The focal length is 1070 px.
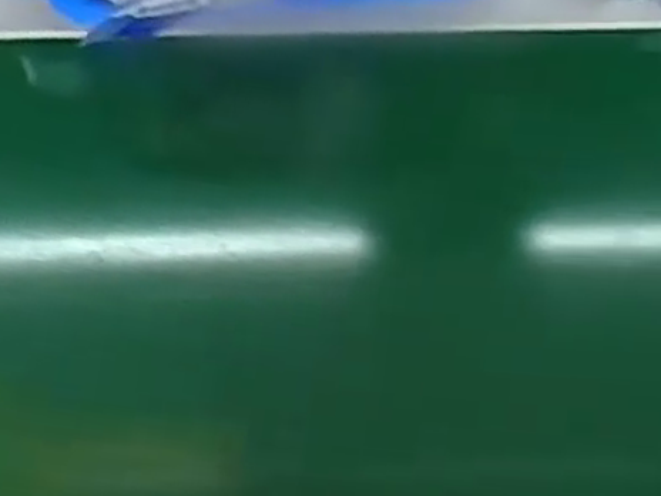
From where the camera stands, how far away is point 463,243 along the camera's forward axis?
1.001 meters

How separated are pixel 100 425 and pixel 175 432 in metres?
0.064

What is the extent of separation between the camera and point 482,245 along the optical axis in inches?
39.60

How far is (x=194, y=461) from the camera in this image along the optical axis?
0.847 metres

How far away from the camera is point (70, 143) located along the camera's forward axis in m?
0.737

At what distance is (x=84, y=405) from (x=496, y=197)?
1.396 ft

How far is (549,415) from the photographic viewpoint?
3.107 ft

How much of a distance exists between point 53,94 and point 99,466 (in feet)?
0.933

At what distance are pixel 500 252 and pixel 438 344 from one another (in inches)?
4.08

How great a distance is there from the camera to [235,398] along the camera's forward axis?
914 mm

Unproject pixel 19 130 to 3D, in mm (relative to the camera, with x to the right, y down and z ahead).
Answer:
(-213, -80, 723)

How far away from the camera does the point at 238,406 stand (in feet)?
2.982

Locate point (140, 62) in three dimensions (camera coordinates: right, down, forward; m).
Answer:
(-0.126, -0.123, 0.701)

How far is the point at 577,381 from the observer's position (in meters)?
0.930

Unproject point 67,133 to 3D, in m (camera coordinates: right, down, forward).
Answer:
(-0.182, -0.079, 0.732)

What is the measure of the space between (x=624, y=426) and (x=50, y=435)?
46.6 cm

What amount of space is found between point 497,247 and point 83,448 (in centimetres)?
41.5

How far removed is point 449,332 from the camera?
0.993m
